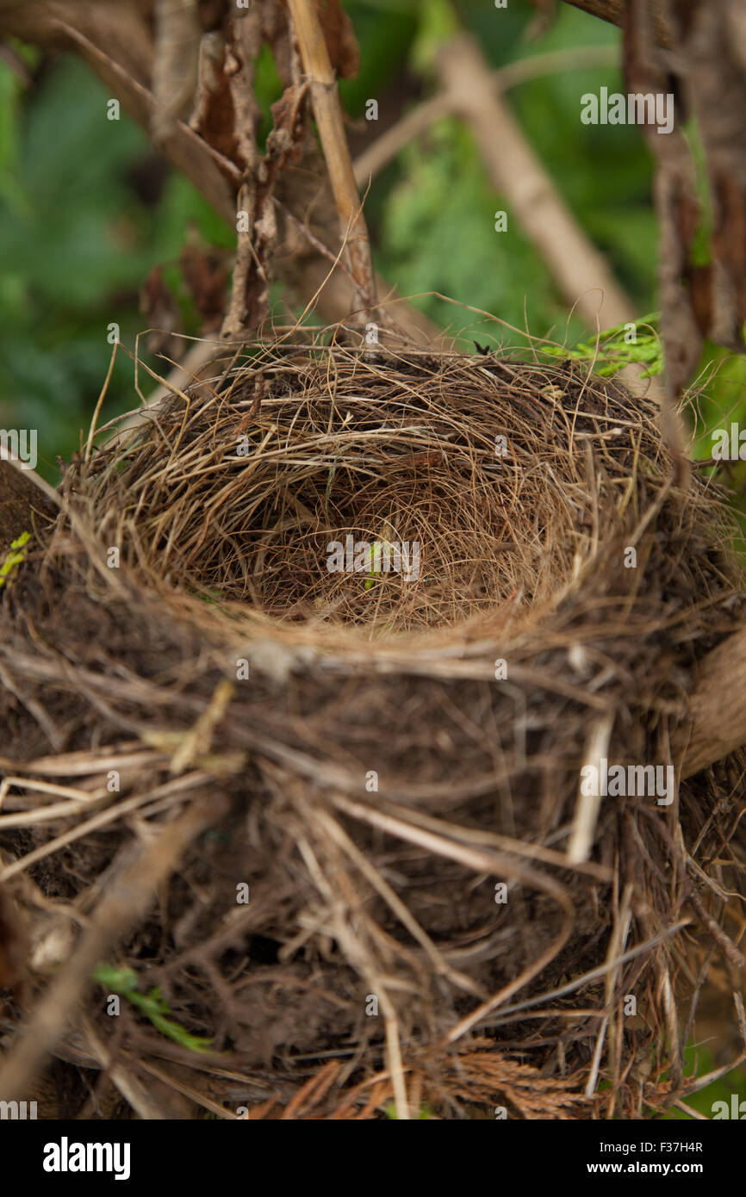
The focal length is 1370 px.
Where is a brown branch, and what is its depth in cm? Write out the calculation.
Pixel: (531, 188)
Opposite edges: (447, 45), (612, 325)
Size in pixels = sqrt((612 - 447)^2 + (325 - 45)^2) = 325 px
Real size ≈ 11.6 cm
Depth = focal length * real size / size in pixels = 1370 * 11.6 / 325 = 48.9 cm
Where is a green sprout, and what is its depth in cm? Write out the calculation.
Pixel: (619, 349)
Opposite edges: (547, 352), (660, 344)
Size in pixels = sqrt((660 - 547)^2 + (352 - 344)^2) = 113 px
Real size ≈ 2.7 cm
Depth = focal length * real size / size in pixels = 1370 * 2.7 / 113 = 32.7 cm
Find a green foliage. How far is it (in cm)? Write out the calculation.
Pixel: (147, 1004)
Opposite edges: (100, 965), (209, 1050)
Size in pixels = sqrt((209 - 100)^2 + (1050 - 965)^2) = 138 px
Real size ≈ 2.6 cm
Depth = focal length * real size / size in pixels = 1370 * 2.6 / 138 = 25.8 cm
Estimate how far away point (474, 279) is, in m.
0.499
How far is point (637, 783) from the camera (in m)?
0.255
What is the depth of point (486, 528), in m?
0.332
